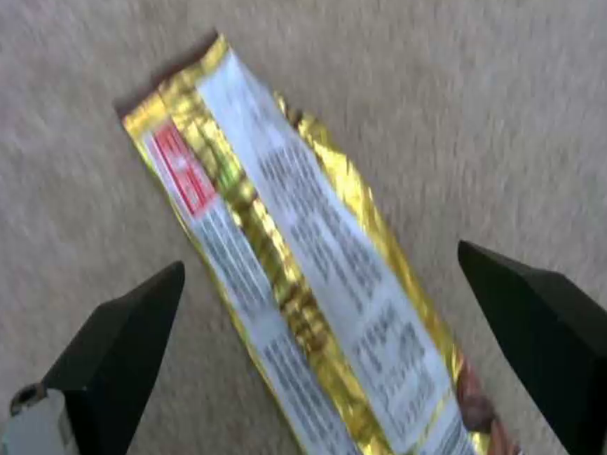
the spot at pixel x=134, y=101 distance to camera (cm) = 14.7
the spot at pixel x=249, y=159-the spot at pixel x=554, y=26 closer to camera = spot at pixel x=249, y=159
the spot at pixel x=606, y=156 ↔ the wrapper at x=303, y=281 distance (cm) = 17.5
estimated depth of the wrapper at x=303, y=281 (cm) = 14.5
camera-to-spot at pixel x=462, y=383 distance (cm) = 15.3
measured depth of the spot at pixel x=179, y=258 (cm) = 14.1
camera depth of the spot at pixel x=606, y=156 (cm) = 18.8
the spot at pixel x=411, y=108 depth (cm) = 17.1
